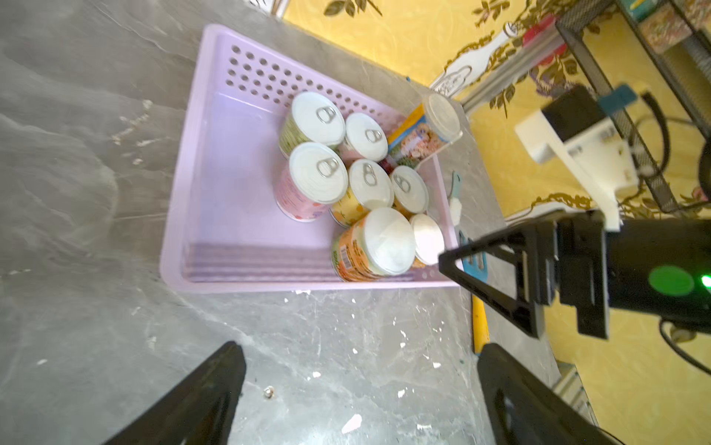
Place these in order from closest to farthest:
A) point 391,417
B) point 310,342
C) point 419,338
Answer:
point 310,342 → point 391,417 → point 419,338

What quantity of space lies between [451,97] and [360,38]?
0.384m

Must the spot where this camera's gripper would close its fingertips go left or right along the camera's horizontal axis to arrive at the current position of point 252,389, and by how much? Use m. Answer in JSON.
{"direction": "left", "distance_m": 0.100}

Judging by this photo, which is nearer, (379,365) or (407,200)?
(379,365)

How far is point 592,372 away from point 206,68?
0.910 m

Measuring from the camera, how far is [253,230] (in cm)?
28.9

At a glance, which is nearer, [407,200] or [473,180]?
[407,200]

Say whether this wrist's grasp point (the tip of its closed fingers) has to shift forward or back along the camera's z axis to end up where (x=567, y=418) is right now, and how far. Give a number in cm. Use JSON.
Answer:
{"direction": "back", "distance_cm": 3.7}

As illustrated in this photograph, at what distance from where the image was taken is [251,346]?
9.81 inches

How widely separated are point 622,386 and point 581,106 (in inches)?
28.04

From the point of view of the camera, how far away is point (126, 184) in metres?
0.237

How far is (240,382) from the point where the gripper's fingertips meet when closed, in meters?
0.049

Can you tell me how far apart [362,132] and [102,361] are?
346 millimetres

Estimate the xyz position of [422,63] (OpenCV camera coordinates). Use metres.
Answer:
(0.171, -0.370, 0.641)

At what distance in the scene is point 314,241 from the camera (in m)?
0.328

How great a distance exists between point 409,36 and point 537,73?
0.386m

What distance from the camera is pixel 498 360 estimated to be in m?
0.081

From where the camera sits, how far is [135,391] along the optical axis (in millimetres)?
196

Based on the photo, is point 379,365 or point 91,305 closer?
point 91,305

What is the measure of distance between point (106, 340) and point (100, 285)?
0.042 m

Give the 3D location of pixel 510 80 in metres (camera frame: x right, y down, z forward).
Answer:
(0.446, -0.369, 0.721)

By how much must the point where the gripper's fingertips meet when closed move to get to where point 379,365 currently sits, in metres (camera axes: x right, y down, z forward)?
(0.030, 0.130, 0.225)

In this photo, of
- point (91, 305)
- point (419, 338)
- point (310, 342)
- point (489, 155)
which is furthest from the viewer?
point (489, 155)

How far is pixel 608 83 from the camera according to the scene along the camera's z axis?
54.6 cm

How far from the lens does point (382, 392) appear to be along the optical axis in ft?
1.018

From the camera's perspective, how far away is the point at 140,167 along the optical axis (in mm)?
248

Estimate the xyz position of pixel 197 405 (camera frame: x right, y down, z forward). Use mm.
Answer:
(-49, 55, 76)
